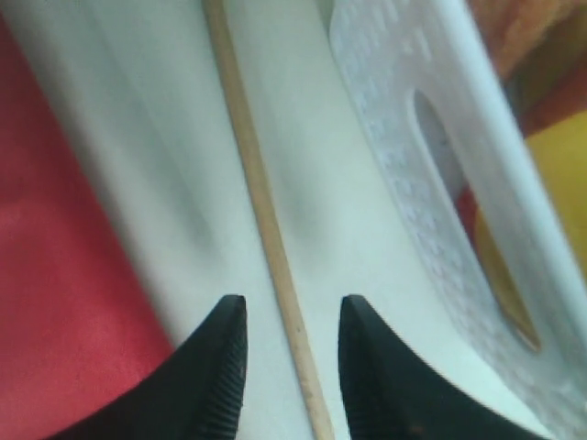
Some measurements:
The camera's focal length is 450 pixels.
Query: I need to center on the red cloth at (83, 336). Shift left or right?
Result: Left.
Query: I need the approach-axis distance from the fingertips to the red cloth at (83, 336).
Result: ~8 mm.
